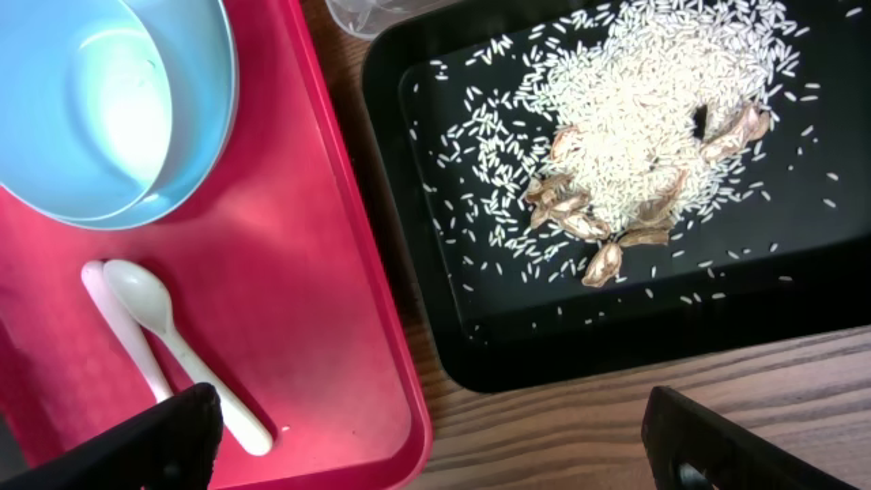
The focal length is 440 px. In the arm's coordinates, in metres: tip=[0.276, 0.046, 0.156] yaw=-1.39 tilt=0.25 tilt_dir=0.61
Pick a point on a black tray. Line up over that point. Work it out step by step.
Black tray: at (500, 354)
Going straight down, the gripper lands at: (463, 250)
Gap right in the image: about 0.024 m
Gap up in the image: about -0.060 m
Image right, in the arm's axes = (cos(yaw), sin(yaw)) = (cos(-1.39), sin(-1.39)) = (0.180, -0.984)
Image up, in the arm's axes = (-sin(yaw), cos(yaw)) = (0.984, 0.180)
Move = gap right * image right + gap up * image up = 0.024 * (0.180, -0.984) + (-0.060) * (0.984, 0.180) = (-0.055, -0.034) m
Goal = tip + move = (0.276, 0.046) + (-0.055, -0.034) = (0.221, 0.012) m
Distance to move = sqrt((-0.055)^2 + (-0.034)^2) = 0.065 m
Lined up to begin with (within 0.02 m)? 0.065 >= 0.02, so no
